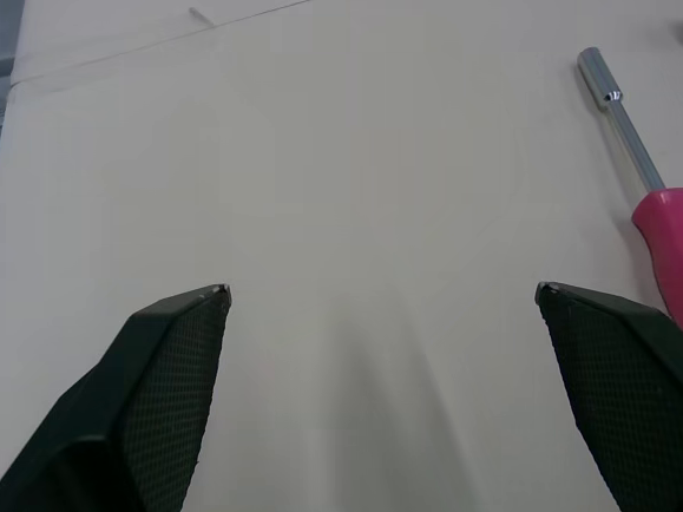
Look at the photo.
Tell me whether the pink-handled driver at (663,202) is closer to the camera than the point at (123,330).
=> No
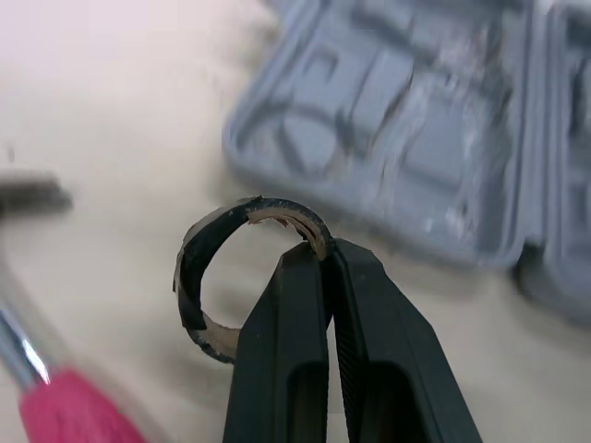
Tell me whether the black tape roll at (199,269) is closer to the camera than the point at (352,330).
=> No
